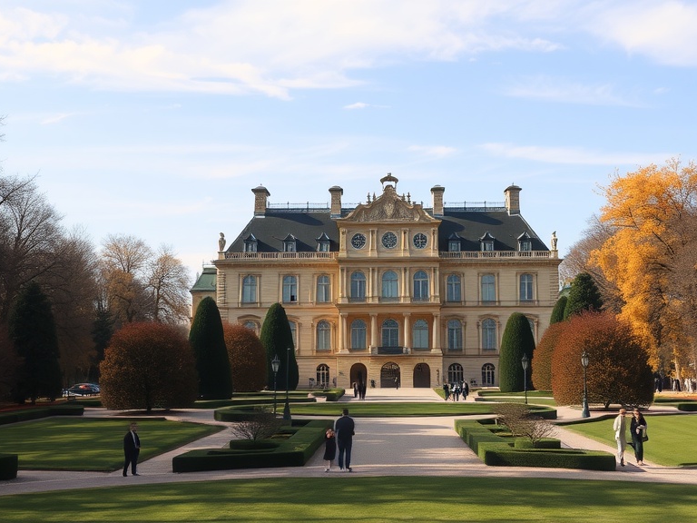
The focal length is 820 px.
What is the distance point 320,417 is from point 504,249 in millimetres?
36709

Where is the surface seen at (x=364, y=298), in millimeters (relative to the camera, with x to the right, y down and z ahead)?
(1259, 2890, 64510)

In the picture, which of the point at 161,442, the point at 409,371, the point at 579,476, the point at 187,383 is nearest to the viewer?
the point at 579,476

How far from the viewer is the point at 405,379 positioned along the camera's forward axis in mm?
63428

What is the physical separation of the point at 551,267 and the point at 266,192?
24.4m

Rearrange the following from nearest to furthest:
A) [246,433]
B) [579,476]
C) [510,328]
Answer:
[579,476]
[246,433]
[510,328]

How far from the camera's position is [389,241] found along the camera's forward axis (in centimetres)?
6461

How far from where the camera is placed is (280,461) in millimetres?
18274

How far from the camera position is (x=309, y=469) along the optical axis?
17759mm

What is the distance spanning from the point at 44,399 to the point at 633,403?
3720cm

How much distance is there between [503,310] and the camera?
64943mm

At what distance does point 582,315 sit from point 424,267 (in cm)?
2316

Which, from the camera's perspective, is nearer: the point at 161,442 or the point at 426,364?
the point at 161,442

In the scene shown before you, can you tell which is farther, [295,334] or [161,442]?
[295,334]

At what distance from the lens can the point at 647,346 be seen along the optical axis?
143ft

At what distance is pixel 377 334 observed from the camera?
64461 millimetres

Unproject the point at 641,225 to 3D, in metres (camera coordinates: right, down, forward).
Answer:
(15.98, -1.96, 44.13)

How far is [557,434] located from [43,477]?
15375mm

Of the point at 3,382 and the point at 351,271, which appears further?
the point at 351,271

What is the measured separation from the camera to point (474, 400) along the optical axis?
4532 cm

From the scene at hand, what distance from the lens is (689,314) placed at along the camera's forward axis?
1602 inches

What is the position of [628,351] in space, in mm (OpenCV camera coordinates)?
(11993, 3870, 34647)

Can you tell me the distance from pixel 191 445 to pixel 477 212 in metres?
49.1
